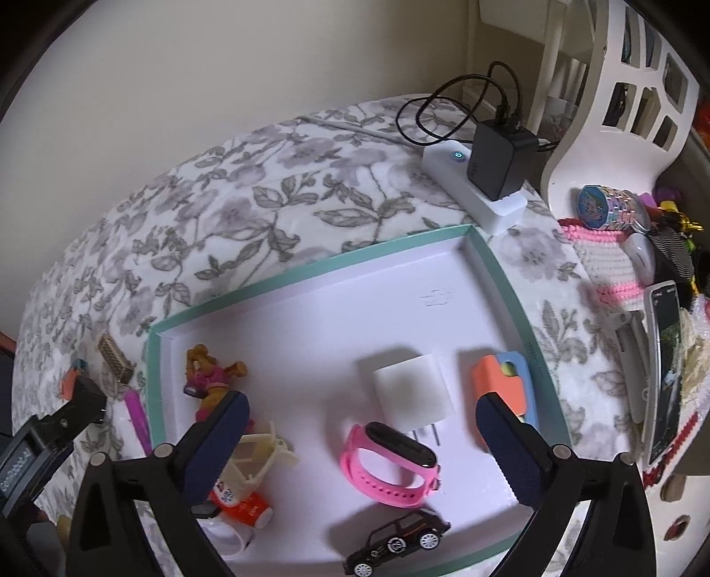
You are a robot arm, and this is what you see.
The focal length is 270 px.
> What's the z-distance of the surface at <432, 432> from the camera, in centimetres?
Its depth is about 17.0 centimetres.
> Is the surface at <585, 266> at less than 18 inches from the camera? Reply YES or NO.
YES
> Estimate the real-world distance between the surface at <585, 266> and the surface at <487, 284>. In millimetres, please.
Estimated: 143 millimetres.
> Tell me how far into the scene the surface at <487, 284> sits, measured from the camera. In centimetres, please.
20.0 centimetres from the camera.
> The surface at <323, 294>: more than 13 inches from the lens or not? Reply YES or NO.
NO
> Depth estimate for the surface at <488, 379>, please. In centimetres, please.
About 15.9 centimetres from the camera.
